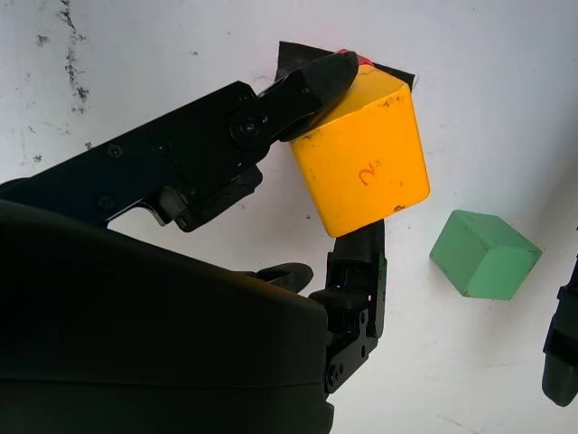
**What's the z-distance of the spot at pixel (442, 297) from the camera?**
12.8 in.

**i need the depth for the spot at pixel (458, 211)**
10.8 in.

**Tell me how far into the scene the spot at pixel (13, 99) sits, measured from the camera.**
7.3 in.

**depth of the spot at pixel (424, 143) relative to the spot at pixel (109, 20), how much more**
2.6 in.

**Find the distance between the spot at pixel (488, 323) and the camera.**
14.0 in.

